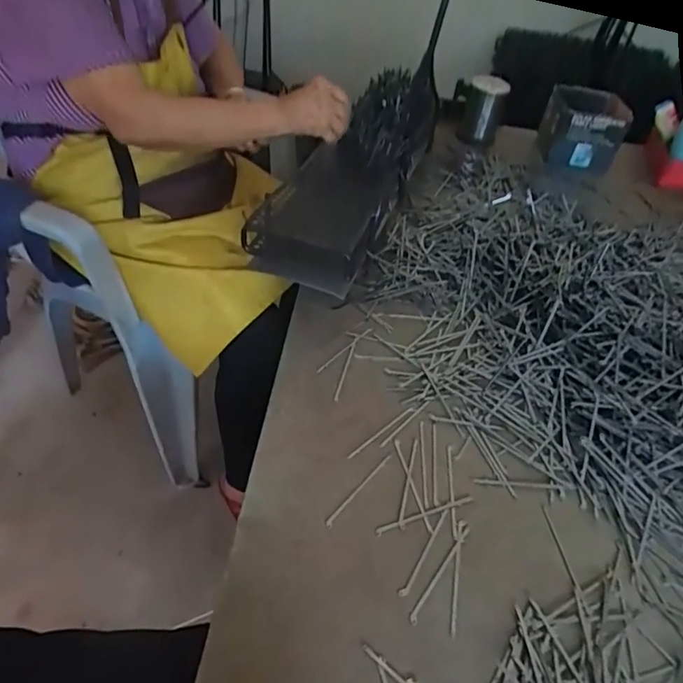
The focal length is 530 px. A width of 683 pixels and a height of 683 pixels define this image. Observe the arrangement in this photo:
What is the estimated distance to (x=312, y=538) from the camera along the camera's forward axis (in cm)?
50.4

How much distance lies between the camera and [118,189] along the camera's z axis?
0.800 metres

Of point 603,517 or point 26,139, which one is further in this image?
point 26,139

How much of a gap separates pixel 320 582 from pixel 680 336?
0.543 meters

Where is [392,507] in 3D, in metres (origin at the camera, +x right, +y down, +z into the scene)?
(0.051, 0.167, 0.533)

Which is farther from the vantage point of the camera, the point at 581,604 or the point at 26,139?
the point at 26,139

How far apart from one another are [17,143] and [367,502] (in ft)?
2.458

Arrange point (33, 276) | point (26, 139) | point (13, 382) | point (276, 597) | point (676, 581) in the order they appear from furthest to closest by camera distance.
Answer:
point (33, 276) → point (13, 382) → point (26, 139) → point (676, 581) → point (276, 597)

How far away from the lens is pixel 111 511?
1058 millimetres

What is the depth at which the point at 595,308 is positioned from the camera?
67.6cm

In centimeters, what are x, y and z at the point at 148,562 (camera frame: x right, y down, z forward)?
(-35.4, 40.4, 96.9)

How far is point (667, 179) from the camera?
1058 mm

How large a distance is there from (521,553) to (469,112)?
2.696 feet

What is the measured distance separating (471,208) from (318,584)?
0.632 m

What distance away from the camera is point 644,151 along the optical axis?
3.637ft

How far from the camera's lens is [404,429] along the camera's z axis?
601mm

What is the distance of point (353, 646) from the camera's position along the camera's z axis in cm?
44.4

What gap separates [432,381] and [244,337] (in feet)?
0.922

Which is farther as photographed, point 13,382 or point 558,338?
point 13,382

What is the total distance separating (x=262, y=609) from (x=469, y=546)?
0.669 feet

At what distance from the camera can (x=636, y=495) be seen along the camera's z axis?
1.856 ft

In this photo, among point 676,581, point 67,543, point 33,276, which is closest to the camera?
point 676,581

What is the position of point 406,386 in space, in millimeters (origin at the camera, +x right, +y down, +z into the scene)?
(79, 55, 642)
